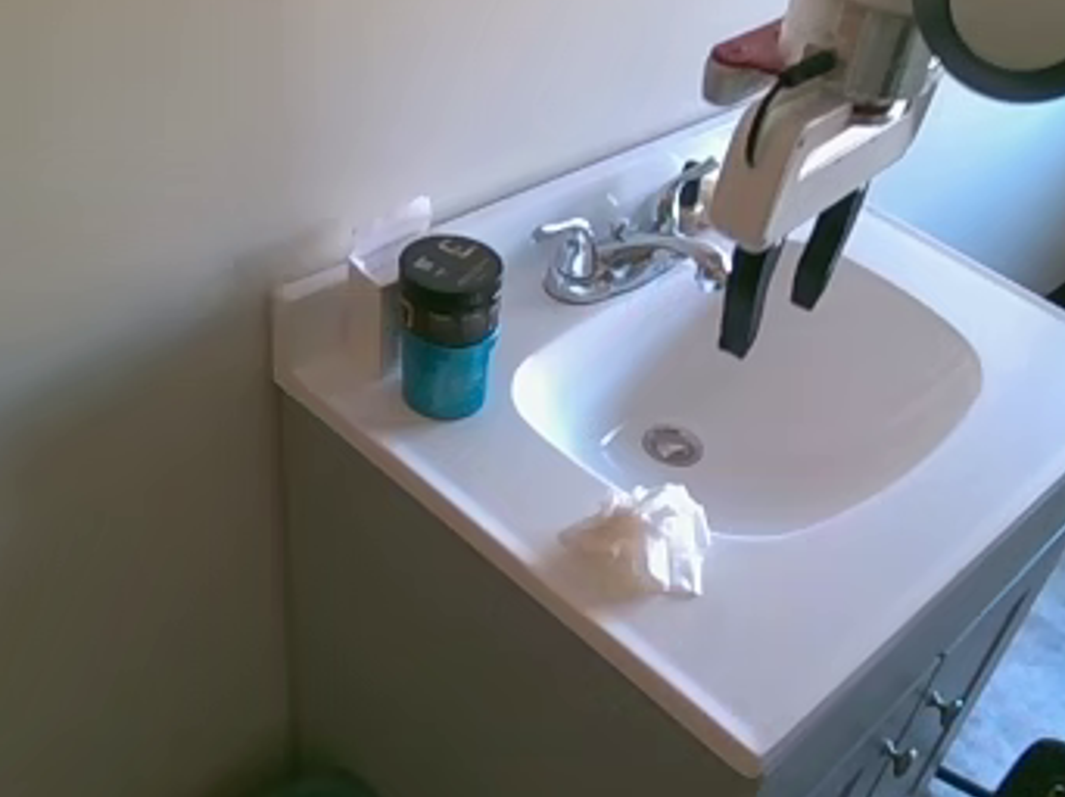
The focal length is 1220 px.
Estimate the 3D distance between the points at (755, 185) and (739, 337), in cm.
13.0
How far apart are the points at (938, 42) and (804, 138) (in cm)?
9.8
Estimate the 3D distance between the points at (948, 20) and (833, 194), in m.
0.183
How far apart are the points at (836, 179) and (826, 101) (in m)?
0.060
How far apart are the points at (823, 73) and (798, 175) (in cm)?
5.3
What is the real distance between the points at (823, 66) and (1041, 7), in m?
0.153
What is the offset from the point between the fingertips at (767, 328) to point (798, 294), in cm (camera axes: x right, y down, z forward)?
2.4, -2.5, 2.2
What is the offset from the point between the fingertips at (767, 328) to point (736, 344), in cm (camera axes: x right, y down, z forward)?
-2.5, 1.4, -4.1
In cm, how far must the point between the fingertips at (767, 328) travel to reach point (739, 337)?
5.3
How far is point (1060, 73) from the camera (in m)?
0.514
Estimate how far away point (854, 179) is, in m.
0.719
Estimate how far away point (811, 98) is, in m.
0.642
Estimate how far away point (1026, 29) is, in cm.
50.5
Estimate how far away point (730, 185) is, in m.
0.641
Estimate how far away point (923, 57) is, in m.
0.635
